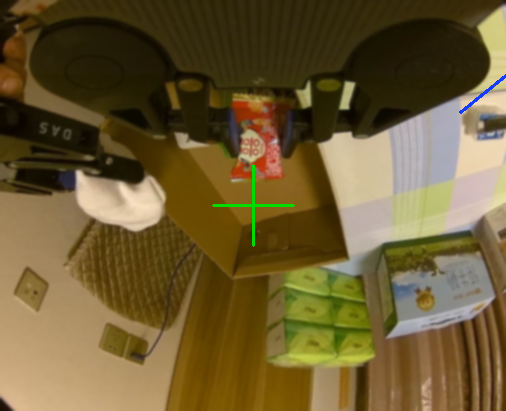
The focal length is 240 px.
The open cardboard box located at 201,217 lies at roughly 377 mm from the camera.
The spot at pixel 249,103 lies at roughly 138 mm from the camera.
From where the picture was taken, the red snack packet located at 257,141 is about 147 mm away.
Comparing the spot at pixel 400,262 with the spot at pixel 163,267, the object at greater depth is the spot at pixel 163,267.
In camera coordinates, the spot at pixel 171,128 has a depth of 96 mm.
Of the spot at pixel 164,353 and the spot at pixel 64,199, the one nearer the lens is the spot at pixel 64,199.
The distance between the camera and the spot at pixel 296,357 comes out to 401 mm.
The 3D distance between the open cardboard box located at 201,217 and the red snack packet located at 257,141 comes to 254 mm.
